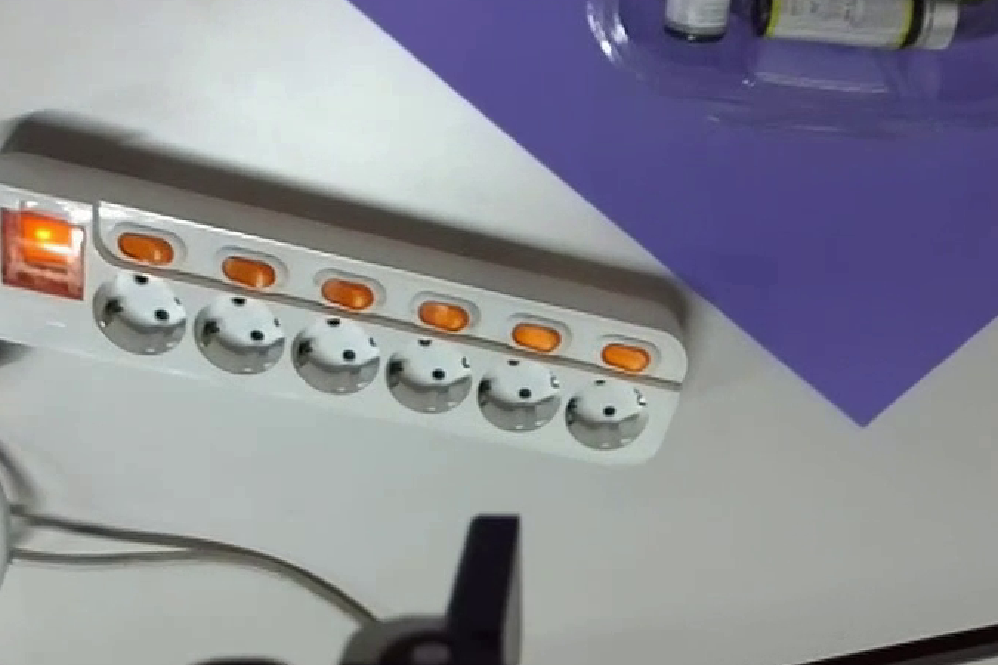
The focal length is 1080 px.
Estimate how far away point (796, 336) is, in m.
0.530
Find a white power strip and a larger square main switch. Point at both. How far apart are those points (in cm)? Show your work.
White power strip: at (411, 337), depth ≈ 48.1 cm
Larger square main switch: at (45, 247), depth ≈ 44.8 cm
Offset across the image ≈ 15.0 cm
Depth offset = 48.1 − 44.8 = 3.3 cm
Total distance = √(offset across the image² + depth offset²) = √(15.0² + 3.3²) = 15.4 cm
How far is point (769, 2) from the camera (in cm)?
42.2
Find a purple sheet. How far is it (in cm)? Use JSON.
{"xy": [853, 277], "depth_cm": 51.4}
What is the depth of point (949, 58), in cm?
44.5
